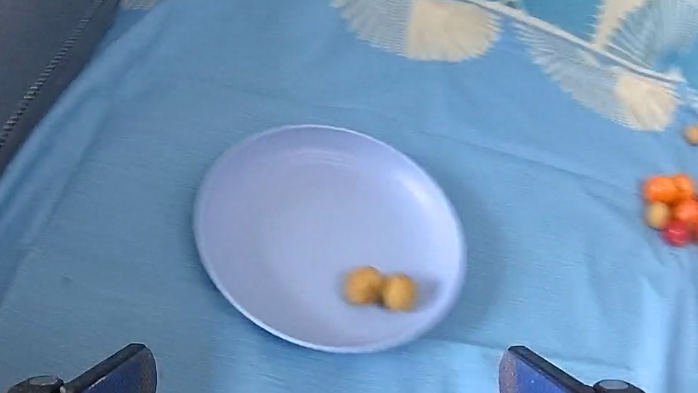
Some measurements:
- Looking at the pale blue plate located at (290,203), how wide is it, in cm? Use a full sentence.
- The pale blue plate located at (290,203) has a width of 20.0cm.
